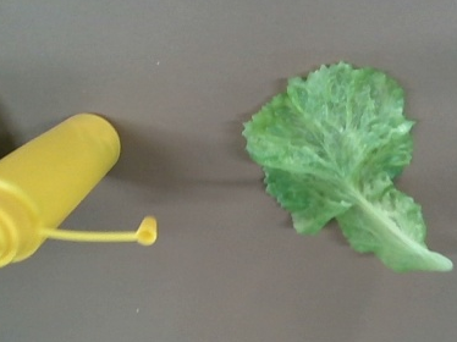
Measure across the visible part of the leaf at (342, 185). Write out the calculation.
Actual size: about 13.8 cm
Edges: (312, 73), (361, 252)
Size in the image = sqrt((361 - 312)^2 + (252 - 73)^2) = 186 px
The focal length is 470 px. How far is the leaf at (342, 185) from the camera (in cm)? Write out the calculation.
Distance from the camera = focal length * actual size / size in the image = 470 * 13.8 / 186 = 34.9 cm
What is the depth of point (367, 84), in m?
0.318
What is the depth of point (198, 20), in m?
0.319
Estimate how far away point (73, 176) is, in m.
0.280
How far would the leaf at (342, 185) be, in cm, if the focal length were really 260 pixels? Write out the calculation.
Distance from the camera = focal length * actual size / size in the image = 260 * 13.8 / 186 = 19.3 cm
